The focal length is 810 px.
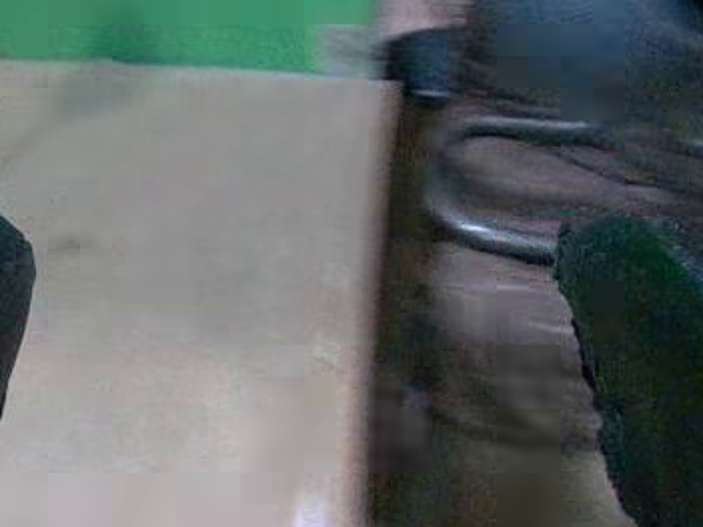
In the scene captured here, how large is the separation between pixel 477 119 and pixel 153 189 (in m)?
0.569

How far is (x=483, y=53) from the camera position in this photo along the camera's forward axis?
2.479 feet

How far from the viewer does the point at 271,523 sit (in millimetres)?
228

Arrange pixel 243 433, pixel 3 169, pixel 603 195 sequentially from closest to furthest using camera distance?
1. pixel 243 433
2. pixel 3 169
3. pixel 603 195

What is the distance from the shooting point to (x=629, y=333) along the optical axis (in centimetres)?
8.9

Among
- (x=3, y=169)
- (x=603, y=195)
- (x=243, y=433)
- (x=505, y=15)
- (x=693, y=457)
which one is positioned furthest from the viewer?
(x=603, y=195)

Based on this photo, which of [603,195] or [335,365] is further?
[603,195]

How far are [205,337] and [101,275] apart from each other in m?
0.054

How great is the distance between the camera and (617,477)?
0.095m

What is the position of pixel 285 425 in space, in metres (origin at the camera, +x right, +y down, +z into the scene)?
(-0.021, 0.049, 0.253)

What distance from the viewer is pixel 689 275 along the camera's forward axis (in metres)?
0.082

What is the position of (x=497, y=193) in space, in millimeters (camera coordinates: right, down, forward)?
(140, -69, 812)

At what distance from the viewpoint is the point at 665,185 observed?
0.805m

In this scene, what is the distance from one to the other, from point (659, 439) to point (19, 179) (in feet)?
1.058

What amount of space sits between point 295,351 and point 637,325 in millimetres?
195

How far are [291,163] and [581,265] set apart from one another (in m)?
0.272

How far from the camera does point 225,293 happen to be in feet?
0.972

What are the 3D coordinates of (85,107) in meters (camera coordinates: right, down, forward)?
(-0.136, -0.079, 0.397)

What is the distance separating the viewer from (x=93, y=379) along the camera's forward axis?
0.865 ft

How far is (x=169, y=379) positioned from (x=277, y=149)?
14.0 cm

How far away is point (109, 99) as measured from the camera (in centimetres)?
40.2

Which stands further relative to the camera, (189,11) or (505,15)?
(505,15)

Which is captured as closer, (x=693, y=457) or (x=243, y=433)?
(x=693, y=457)
